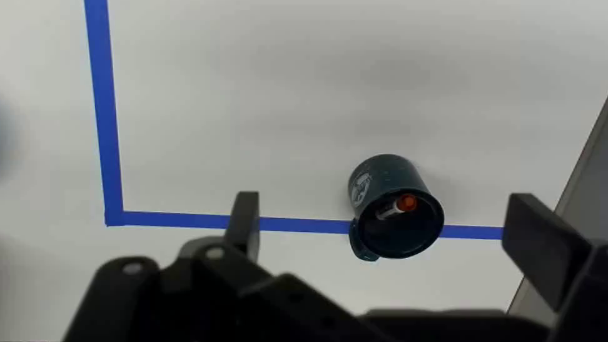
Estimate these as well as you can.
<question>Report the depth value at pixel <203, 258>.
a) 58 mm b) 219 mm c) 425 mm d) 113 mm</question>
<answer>d) 113 mm</answer>
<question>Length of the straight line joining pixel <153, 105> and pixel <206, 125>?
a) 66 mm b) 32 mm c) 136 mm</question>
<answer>a) 66 mm</answer>
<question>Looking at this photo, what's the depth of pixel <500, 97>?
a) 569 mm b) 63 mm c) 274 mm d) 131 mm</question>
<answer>a) 569 mm</answer>
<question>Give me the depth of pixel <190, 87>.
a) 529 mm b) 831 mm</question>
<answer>a) 529 mm</answer>
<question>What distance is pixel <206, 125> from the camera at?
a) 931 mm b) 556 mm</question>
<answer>b) 556 mm</answer>
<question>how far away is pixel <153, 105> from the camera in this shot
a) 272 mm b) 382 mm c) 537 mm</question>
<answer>c) 537 mm</answer>
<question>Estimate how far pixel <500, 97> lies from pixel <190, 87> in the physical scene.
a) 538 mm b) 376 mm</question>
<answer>b) 376 mm</answer>
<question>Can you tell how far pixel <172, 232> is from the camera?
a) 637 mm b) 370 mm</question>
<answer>a) 637 mm</answer>
